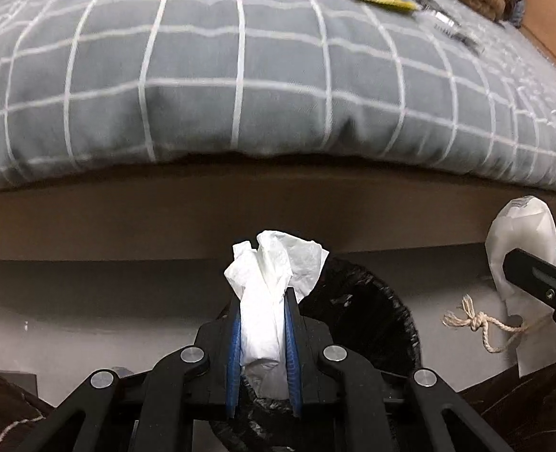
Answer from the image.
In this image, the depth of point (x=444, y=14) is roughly 28.1 cm.
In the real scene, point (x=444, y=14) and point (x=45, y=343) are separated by 94.3 cm, point to point.
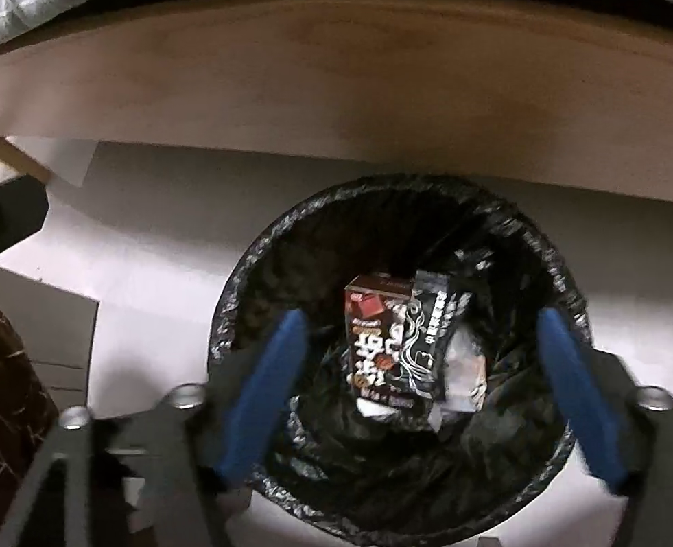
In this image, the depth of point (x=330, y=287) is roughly 43.5 cm.
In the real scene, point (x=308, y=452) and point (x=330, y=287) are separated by 17.0 cm, point to point.
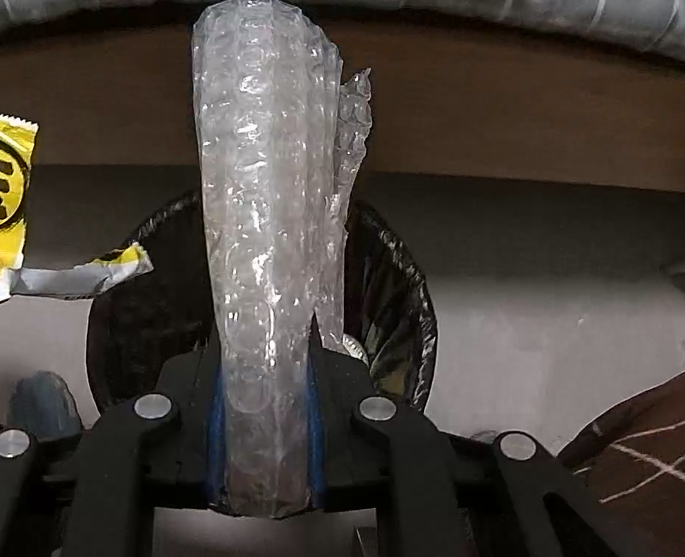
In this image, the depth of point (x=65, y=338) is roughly 59.3 cm.
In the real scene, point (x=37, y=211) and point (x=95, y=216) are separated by 11.6 cm, point to point.
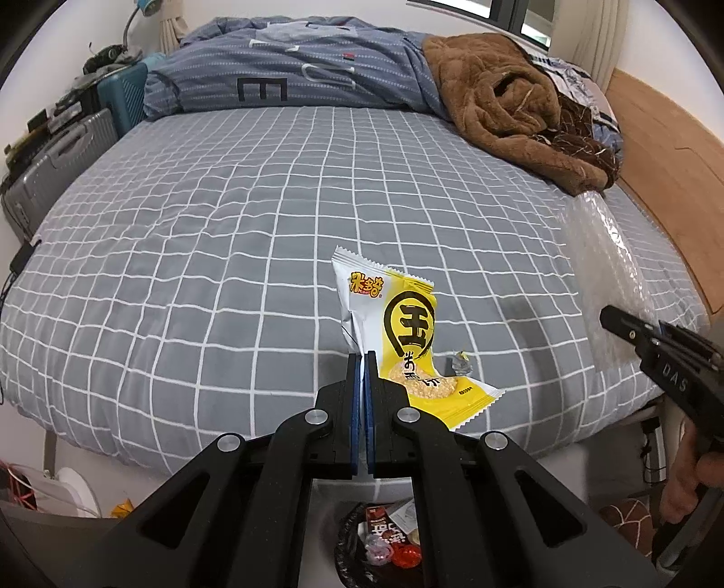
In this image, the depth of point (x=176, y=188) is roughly 36.0 cm.
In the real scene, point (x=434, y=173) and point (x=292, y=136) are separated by 31.0 cm, point to point.
